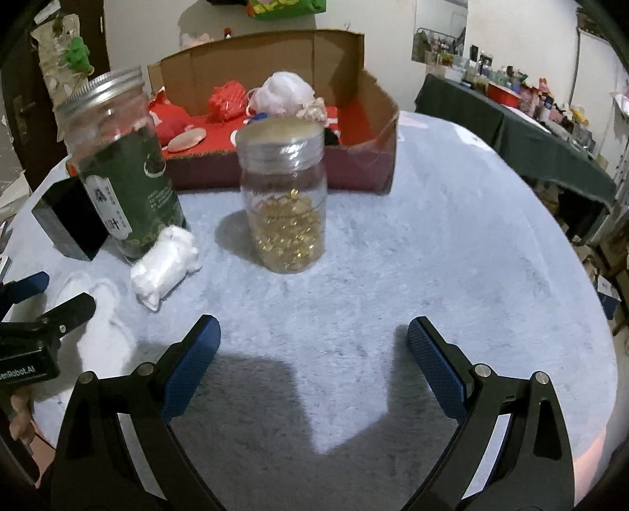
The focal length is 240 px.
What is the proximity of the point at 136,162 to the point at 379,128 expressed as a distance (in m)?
0.186

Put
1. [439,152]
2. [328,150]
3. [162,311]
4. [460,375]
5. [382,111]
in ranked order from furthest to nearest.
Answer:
[439,152] > [382,111] > [328,150] > [162,311] > [460,375]

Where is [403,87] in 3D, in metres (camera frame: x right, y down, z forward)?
(0.471, -0.851, 0.987)

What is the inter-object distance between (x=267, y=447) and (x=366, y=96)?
0.326 meters

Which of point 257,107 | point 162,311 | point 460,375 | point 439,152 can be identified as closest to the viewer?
point 460,375

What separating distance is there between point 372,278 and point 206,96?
419 mm

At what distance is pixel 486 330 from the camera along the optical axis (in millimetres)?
108

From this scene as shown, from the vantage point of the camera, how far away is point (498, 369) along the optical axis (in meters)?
0.092

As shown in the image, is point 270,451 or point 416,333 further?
point 416,333

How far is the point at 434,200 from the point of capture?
187 mm

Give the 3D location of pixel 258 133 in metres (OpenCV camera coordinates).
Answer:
(-0.023, -0.050, 0.094)

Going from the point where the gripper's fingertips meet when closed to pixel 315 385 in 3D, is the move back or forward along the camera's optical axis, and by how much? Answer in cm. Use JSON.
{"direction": "back", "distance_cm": 3.2}

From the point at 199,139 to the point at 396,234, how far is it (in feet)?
0.828

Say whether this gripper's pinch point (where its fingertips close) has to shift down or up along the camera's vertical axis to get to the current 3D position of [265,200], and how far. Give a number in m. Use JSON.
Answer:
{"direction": "up", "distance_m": 0.059}

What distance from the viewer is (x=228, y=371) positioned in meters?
0.100

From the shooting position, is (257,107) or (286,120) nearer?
(286,120)

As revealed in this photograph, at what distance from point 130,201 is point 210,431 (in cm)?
12.4

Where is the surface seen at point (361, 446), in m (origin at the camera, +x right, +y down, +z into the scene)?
(0.021, 0.083, 0.077)

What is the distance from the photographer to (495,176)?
9.05 inches

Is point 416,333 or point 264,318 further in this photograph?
point 264,318

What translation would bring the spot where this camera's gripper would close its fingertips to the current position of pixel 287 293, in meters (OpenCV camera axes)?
(-0.015, -0.013, 0.001)

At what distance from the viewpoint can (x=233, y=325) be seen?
0.117m

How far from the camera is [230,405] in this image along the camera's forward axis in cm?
8.9

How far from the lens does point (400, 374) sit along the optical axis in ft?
0.324

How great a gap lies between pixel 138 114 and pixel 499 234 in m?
0.266

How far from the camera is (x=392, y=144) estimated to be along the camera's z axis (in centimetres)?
15.0

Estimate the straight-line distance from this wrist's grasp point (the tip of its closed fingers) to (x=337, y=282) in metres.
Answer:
0.023
